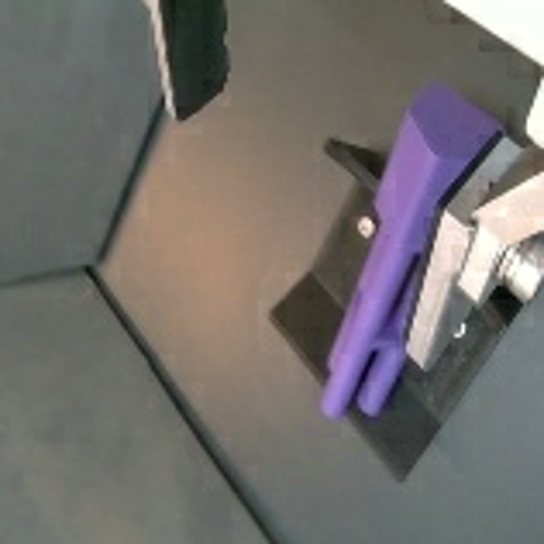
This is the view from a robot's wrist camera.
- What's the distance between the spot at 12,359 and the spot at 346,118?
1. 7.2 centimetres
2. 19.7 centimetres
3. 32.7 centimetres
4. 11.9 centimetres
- 3. 32.7 centimetres
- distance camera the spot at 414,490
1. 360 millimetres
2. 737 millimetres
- 1. 360 millimetres
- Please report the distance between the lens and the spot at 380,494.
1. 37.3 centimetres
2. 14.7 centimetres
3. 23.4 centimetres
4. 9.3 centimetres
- 1. 37.3 centimetres
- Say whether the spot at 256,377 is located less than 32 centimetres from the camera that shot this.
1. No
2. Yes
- 1. No
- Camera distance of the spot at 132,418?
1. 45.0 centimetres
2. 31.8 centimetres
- 1. 45.0 centimetres
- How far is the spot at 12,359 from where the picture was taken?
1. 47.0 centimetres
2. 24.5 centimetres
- 1. 47.0 centimetres
